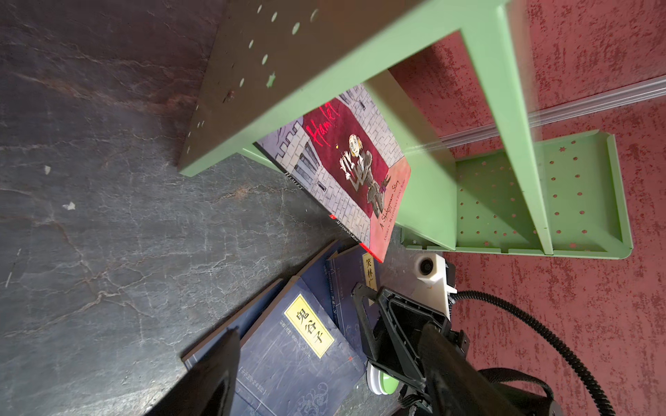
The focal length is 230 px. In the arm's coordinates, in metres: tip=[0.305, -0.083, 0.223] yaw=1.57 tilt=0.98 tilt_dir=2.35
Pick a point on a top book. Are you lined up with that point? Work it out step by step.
Top book: pixel (336, 149)
Spot straight below the gripper: (180, 283)
Gap right in the picture ≈ 0.087 m
Gap up in the picture ≈ 0.121 m
Picture right, in the arm's axes = (cos(yaw), sin(yaw)) = (cos(1.57), sin(1.57)) = (0.001, 1.000)
Picture up, in the arm's axes = (-sin(yaw), cos(yaw)) = (-1.000, 0.001)
Move = gap right × picture right + gap up × picture up = 0.087 × (0.001, 1.000) + 0.121 × (-1.000, 0.001) = (-0.121, 0.087) m
Target = tip + move = (0.305, -0.083) + (-0.121, 0.087) = (0.184, 0.004) m
Distance to move = √((-0.121)² + 0.087²) = 0.149 m
Lined up (within 0.02 m)? 0.149 ≥ 0.02, so no
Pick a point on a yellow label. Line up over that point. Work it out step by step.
Yellow label: pixel (299, 314)
Spot straight below the gripper: (180, 283)
Gap right in the picture ≈ 0.133 m
Gap up in the picture ≈ -0.048 m
Picture right, in the arm's axes = (cos(yaw), sin(yaw)) = (cos(1.57), sin(1.57)) = (0.001, 1.000)
Picture up, in the arm's axes = (-sin(yaw), cos(yaw)) = (-1.000, 0.001)
Move = gap right × picture right + gap up × picture up = 0.133 × (0.001, 1.000) + (-0.048) × (-1.000, 0.001) = (0.048, 0.133) m
Target = tip + move = (0.305, -0.083) + (0.048, 0.133) = (0.353, 0.050) m
Distance to move = √(0.048² + 0.133²) = 0.141 m
Lined up to begin with (within 0.02 m)? 0.141 ≥ 0.02, so no
